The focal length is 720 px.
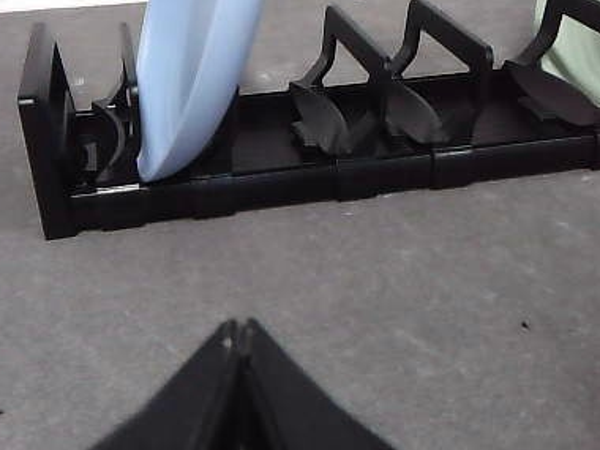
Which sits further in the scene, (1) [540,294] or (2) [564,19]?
(2) [564,19]

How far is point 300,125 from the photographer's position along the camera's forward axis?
450 mm

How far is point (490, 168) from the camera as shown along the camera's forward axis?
419mm

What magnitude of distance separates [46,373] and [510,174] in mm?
277

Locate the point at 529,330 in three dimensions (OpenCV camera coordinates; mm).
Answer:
(98, 45, 320)

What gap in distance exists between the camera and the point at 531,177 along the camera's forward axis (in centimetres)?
42.6

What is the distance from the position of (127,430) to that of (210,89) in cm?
23.6

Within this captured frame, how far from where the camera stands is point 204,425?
3.58 inches

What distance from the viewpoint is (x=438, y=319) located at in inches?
12.77

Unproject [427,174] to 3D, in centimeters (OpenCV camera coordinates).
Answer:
(7.1, -2.9, 41.1)

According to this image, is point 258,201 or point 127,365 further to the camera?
point 258,201

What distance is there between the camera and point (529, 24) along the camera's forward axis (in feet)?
2.091

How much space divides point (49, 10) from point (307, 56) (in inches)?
10.90

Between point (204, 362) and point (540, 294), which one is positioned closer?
point (204, 362)

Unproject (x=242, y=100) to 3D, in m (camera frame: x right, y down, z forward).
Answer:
(-0.038, -0.084, 0.475)

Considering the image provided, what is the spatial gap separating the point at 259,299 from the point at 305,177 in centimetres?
8.9

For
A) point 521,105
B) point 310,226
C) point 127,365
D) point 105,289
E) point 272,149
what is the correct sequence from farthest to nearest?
point 521,105, point 272,149, point 310,226, point 105,289, point 127,365

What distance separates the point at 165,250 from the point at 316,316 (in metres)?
0.089

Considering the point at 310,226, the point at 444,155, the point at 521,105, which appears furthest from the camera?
the point at 521,105

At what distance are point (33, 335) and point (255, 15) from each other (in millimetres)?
168

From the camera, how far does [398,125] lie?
1.424 feet

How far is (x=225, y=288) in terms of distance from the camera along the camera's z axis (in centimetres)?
33.7

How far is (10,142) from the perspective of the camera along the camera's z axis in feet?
1.480
